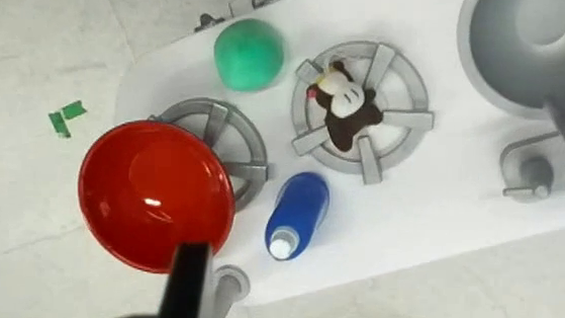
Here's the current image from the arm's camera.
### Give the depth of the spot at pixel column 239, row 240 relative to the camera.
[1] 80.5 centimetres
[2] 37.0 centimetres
1

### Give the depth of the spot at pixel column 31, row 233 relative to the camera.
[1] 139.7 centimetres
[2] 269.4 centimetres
1

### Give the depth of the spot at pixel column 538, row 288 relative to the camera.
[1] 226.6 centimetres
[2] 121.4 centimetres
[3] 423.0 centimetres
2

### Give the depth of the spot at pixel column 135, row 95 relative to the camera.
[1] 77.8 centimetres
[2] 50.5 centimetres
1

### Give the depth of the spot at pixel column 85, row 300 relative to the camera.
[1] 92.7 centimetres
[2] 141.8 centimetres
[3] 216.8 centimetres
2

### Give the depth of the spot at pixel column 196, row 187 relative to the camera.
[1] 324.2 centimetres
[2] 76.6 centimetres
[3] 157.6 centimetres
2

